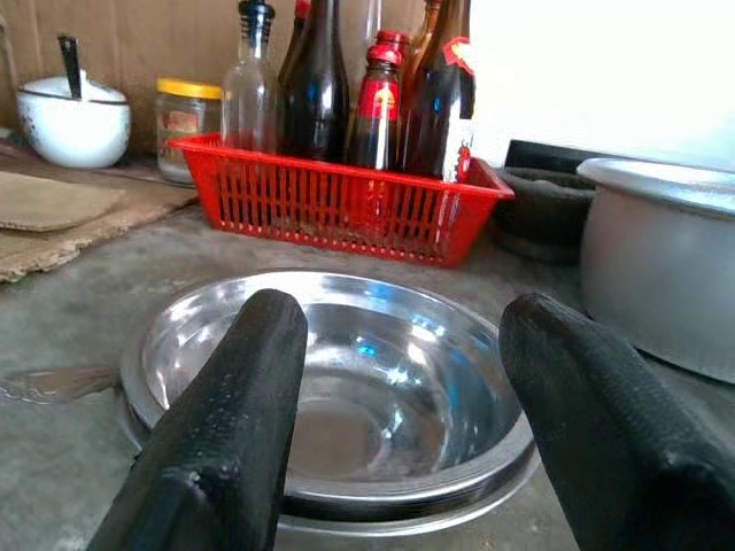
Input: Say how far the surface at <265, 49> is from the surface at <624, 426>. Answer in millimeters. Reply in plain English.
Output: The segment joining the surface at <265, 49> and the surface at <624, 426> has a length of 444 millimeters.
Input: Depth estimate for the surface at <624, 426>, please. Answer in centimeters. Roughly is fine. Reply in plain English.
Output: Along the camera's viewing axis, the surface at <624, 426> is 6 centimeters out.
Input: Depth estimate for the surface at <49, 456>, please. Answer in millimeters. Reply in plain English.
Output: The camera is separated from the surface at <49, 456> by 179 millimeters.
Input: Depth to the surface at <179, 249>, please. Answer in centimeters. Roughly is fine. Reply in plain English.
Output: The estimated depth of the surface at <179, 249> from the camera is 39 centimeters.
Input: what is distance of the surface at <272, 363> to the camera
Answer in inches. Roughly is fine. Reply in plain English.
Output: In this image, the depth of the surface at <272, 363> is roughly 3 inches.
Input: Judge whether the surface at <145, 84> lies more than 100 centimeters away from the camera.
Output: No
